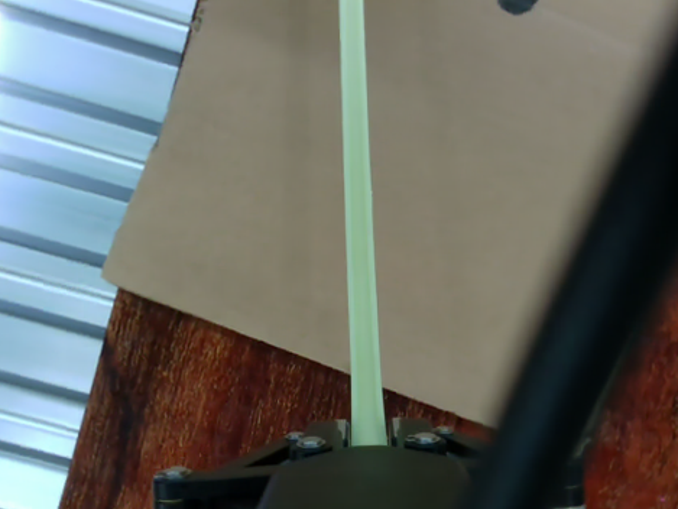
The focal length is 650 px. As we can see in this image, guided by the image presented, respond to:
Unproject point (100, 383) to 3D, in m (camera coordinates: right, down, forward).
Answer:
(-0.134, 0.073, 0.376)

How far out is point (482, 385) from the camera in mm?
370

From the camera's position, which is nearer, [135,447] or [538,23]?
[538,23]

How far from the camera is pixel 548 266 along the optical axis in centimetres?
36.5

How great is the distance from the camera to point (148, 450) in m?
0.379

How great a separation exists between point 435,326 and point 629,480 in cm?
15.0

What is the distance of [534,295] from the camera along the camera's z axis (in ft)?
1.203

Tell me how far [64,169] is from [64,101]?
0.120 feet

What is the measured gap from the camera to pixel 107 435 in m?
0.379

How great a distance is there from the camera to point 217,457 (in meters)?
0.380

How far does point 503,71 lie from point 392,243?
0.112 m

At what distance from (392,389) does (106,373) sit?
0.162 metres

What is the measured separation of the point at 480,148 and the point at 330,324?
12.9 cm

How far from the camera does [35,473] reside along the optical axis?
0.382 m

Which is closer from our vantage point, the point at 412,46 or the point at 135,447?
the point at 412,46

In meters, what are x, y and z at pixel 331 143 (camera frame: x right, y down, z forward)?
(-0.004, -0.061, 0.360)

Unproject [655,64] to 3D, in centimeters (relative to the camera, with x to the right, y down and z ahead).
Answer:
(17.6, -10.6, 35.8)

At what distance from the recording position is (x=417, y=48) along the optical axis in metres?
0.356

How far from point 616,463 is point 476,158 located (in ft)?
0.649

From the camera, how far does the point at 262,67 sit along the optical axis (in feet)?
1.173
